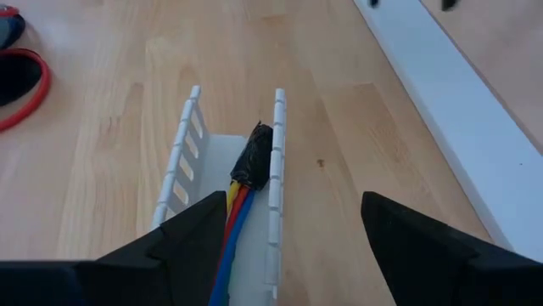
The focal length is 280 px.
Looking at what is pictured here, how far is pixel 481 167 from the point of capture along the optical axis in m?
0.17

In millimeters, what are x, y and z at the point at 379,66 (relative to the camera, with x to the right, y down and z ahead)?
(84, -70, 215)

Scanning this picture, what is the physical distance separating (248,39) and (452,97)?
166 millimetres

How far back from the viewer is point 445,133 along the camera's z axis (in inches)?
7.15

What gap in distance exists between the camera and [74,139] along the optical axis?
0.19 m

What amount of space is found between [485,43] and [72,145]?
327 millimetres

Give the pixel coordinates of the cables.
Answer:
[240, 197]

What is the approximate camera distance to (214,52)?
22.7cm

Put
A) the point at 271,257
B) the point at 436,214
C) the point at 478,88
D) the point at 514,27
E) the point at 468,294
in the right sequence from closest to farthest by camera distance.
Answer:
the point at 468,294, the point at 271,257, the point at 436,214, the point at 478,88, the point at 514,27

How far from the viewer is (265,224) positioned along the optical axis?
152 millimetres

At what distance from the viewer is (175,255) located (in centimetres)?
6.1

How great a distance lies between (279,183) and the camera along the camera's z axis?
0.12 metres

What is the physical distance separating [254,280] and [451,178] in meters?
0.13

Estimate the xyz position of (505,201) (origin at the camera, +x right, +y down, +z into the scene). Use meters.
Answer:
(0.135, 0.027, 0.158)

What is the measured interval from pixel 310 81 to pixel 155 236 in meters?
0.17

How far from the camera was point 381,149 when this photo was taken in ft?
0.58

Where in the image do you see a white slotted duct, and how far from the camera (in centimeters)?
[277,144], 12.4 centimeters

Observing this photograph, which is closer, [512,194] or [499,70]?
[512,194]

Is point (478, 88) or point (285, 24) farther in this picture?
point (285, 24)
